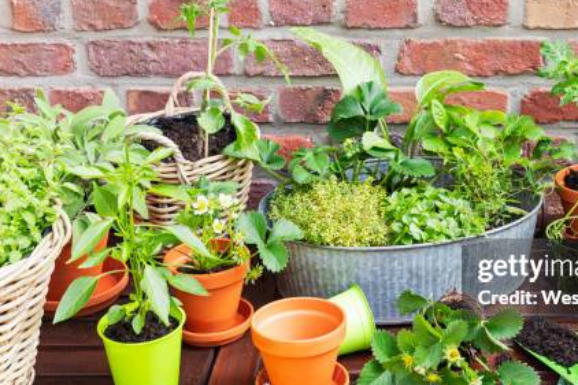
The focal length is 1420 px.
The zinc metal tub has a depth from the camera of 7.0 feet.
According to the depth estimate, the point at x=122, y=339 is 6.6 feet from the camera.
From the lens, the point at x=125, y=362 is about 6.5 feet away.
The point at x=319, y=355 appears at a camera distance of 6.4 feet.
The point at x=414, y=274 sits 7.1 feet from the camera.
